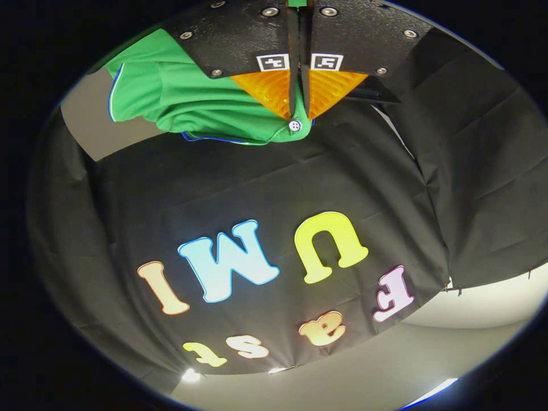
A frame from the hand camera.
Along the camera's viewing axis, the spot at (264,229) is 31 inches out.
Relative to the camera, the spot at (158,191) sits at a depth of 29 inches.
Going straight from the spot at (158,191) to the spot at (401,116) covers 49 inches.
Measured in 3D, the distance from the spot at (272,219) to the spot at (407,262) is 29 inches.
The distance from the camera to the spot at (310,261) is 30 inches.
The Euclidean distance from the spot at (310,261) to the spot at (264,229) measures 10 inches.
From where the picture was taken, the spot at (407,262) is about 29 inches away.
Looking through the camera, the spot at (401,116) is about 27 inches away.
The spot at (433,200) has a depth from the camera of 28 inches.
